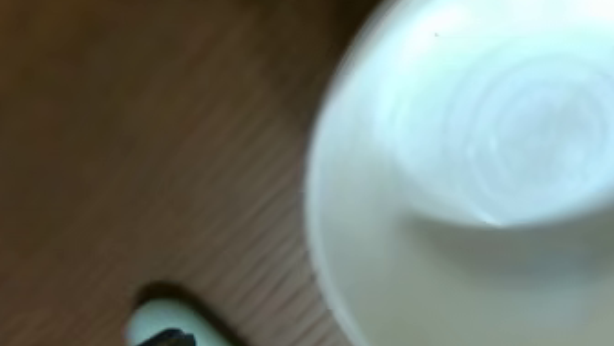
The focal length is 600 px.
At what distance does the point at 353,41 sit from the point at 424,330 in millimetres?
76

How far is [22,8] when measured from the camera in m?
0.16

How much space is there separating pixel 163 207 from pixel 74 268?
0.04 m

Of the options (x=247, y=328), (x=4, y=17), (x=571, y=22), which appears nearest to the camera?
(x=571, y=22)

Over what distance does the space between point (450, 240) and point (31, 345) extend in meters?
0.13

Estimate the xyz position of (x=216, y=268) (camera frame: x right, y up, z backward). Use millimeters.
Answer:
(-26, -28, -182)

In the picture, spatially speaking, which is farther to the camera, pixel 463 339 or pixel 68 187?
pixel 68 187

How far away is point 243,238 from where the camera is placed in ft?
0.58

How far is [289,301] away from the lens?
0.18m

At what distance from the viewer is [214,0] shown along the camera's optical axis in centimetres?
15.2

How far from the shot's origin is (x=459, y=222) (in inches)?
6.45

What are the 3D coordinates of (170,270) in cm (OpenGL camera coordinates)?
(-3.9, -2.8, -18.4)

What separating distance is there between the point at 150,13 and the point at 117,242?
67 millimetres

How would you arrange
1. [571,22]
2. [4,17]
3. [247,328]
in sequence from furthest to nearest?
1. [247,328]
2. [4,17]
3. [571,22]

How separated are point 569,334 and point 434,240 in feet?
0.15

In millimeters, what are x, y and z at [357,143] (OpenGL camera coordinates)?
(13, 7, -149)

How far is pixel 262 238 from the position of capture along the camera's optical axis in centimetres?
17.6

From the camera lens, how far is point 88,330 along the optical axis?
19.5 cm

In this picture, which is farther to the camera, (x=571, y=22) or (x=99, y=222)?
(x=99, y=222)

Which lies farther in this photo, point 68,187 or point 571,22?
point 68,187

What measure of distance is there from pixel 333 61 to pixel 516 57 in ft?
0.15

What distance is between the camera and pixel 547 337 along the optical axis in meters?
0.15

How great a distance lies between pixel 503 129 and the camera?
0.15 metres
